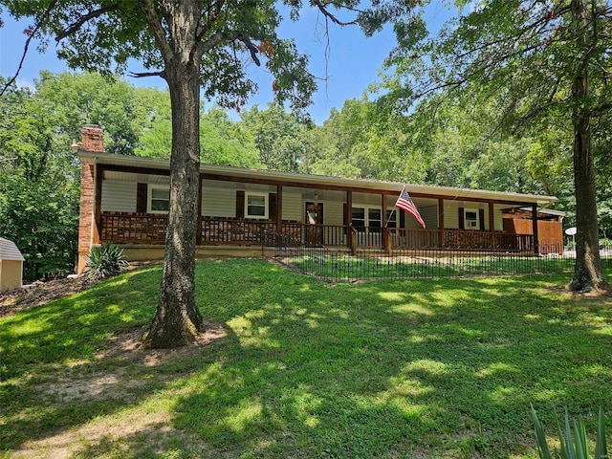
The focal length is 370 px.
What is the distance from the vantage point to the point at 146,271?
9.72 meters

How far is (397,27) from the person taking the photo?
8.59 m

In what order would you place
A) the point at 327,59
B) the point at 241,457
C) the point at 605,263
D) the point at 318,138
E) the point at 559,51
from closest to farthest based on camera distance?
the point at 241,457
the point at 559,51
the point at 327,59
the point at 605,263
the point at 318,138

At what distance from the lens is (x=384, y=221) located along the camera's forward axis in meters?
15.2

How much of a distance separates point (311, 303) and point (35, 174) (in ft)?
76.8

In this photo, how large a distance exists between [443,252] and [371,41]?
9794mm

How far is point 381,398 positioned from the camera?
3.56 m

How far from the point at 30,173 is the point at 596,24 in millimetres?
27101

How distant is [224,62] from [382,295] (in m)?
7.46

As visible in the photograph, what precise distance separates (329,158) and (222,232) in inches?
1187

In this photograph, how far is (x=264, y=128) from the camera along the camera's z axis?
41031 mm

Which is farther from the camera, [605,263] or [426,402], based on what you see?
[605,263]

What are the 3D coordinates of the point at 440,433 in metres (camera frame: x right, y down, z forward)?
(1.10, 1.67, 3.00)

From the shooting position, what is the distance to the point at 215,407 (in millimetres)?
3475

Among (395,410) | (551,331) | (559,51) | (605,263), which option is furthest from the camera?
(605,263)

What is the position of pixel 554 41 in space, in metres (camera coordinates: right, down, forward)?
(5.10, -3.86, 7.53)

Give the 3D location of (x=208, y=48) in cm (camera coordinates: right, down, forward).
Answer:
(-168, -314, 634)

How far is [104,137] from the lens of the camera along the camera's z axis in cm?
2733

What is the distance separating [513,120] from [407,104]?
277 centimetres

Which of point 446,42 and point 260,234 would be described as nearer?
point 446,42

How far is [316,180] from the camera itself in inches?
546

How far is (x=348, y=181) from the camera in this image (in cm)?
1432
